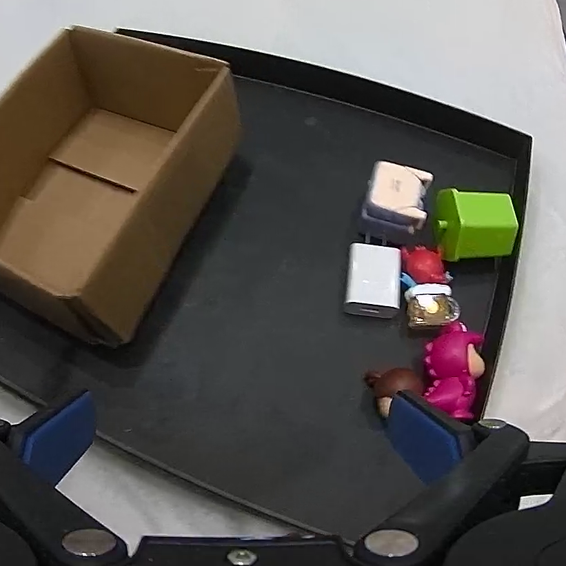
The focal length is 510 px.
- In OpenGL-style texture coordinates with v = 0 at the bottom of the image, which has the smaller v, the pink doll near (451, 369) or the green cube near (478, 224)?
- the pink doll
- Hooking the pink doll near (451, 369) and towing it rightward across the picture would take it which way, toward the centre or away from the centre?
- away from the centre
